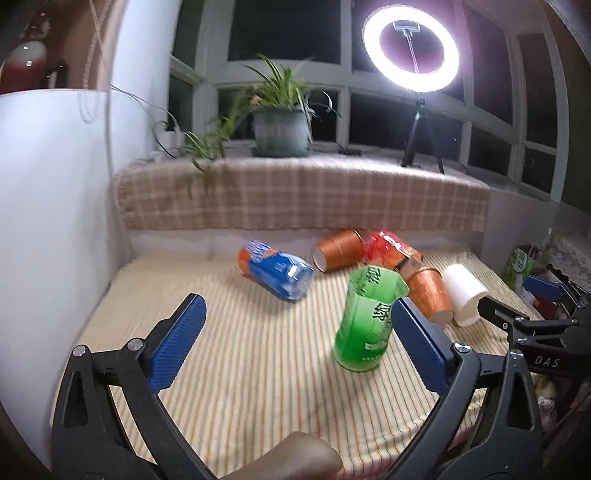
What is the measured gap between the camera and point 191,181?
1.310 feet

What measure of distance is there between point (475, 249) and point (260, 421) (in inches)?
27.94

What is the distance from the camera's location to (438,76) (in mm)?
401

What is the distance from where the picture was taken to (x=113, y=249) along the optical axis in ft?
1.316

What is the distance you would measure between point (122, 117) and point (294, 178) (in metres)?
0.446

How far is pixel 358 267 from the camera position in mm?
449

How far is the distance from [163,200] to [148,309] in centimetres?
22.3

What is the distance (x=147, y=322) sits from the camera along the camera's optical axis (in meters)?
0.272

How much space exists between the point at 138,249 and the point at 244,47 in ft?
3.628

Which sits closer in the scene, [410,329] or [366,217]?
[410,329]

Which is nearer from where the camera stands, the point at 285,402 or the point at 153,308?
the point at 285,402

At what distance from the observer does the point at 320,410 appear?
0.610 ft

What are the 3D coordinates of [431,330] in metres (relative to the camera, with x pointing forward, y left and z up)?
(0.074, -0.055, -0.039)

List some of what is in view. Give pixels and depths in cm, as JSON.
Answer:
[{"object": "blue bottle", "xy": [275, 273], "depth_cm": 34.0}]

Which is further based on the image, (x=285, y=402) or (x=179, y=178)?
(x=179, y=178)

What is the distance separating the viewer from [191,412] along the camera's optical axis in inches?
6.55

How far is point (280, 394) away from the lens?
0.670 feet

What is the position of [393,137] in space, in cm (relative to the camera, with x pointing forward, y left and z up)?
(112.4, -55.9, 54.6)
